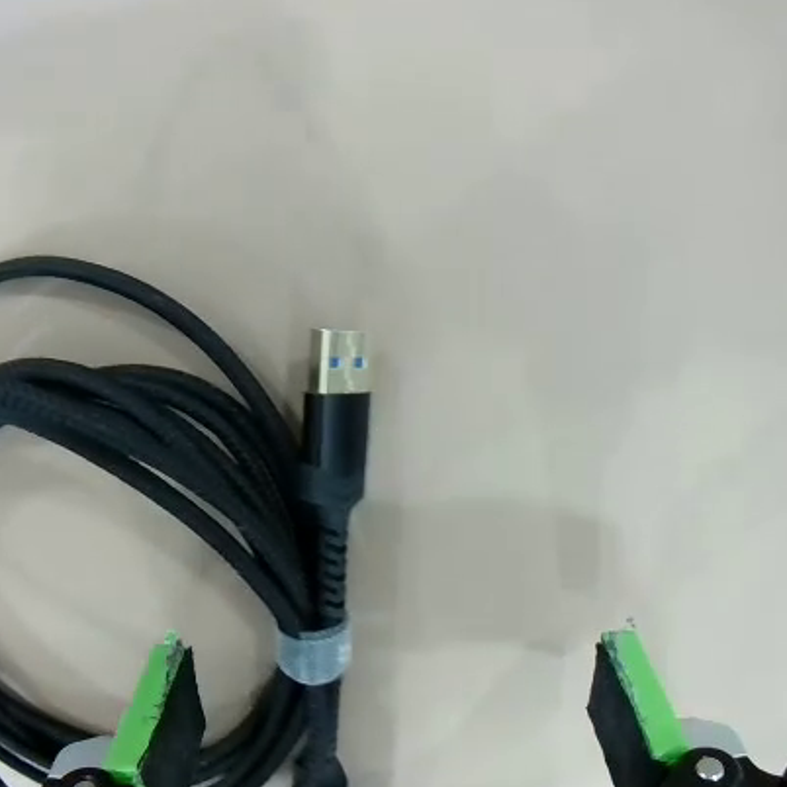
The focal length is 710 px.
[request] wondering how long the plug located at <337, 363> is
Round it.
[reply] approx. 4 cm
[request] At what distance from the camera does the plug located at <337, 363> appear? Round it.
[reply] approx. 13 cm
